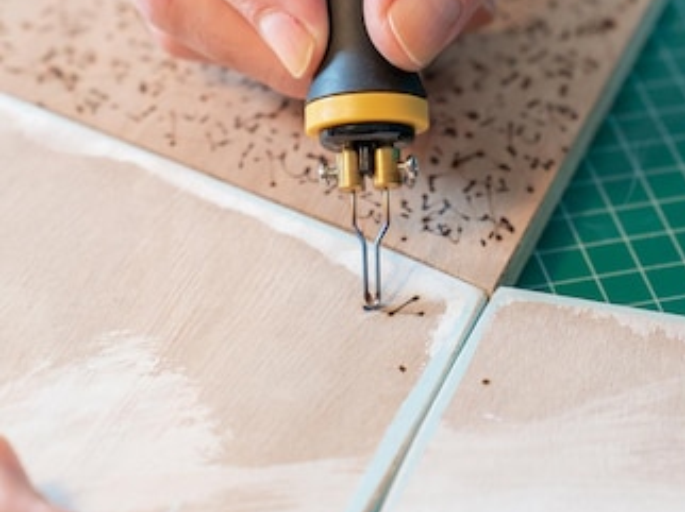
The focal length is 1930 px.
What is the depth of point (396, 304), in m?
0.389
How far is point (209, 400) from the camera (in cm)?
36.8
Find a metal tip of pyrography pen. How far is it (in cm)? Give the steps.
Pixel: (373, 251)
Edges: (373, 306), (383, 190)
Apparent size = √((383 − 373)² + (306 − 190)²) = 116 px
Real size ≈ 2.4 cm
Distance = focal length × real size / apparent size = 1930 × 2.4 / 116 = 39.9 cm
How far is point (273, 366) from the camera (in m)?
0.374
